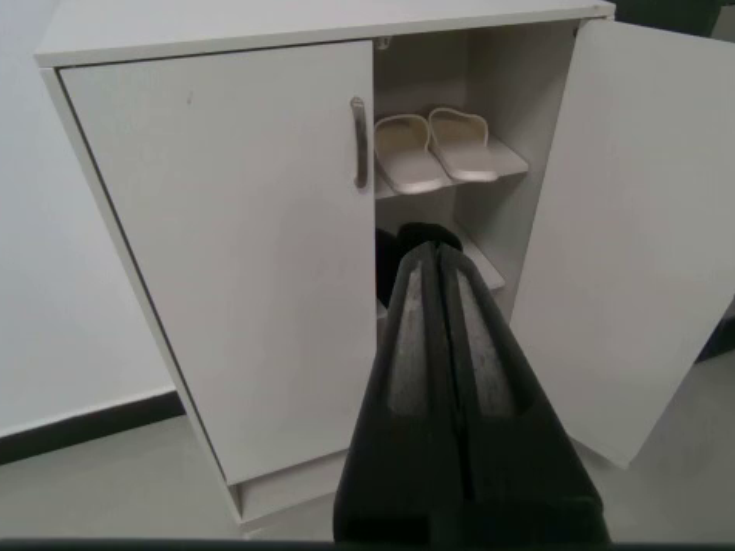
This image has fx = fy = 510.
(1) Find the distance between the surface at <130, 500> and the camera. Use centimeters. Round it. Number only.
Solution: 84
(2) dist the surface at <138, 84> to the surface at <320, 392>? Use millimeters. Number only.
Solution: 413
